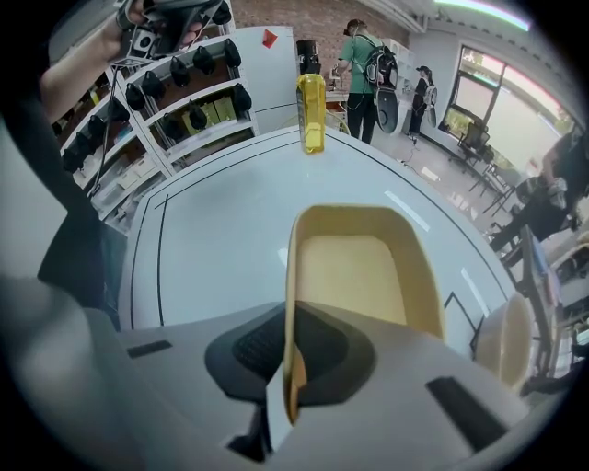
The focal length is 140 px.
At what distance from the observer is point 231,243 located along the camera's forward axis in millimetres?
170

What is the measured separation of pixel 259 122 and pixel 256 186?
1516 mm

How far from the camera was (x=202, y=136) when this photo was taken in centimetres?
109.5

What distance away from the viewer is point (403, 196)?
182mm

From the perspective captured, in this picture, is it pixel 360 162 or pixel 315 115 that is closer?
pixel 315 115

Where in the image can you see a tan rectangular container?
(363,266)

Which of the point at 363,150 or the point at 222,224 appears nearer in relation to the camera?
the point at 222,224

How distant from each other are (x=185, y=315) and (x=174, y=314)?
0.019 m

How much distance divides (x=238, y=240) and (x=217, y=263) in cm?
3.9

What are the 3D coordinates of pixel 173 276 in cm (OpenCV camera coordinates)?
(-16.2, 5.8, 15.0)

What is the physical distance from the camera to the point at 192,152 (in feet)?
5.277

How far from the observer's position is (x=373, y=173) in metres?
0.217

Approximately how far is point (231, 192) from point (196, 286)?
15.9 cm

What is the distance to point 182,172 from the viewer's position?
1.002ft

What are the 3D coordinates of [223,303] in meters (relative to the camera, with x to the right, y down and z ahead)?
(-0.074, 0.074, 0.131)

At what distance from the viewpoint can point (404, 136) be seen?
206.8cm

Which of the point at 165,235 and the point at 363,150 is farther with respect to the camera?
the point at 363,150

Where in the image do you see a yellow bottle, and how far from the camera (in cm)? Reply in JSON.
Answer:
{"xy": [311, 111], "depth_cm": 19.6}

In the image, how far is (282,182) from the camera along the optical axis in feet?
0.736
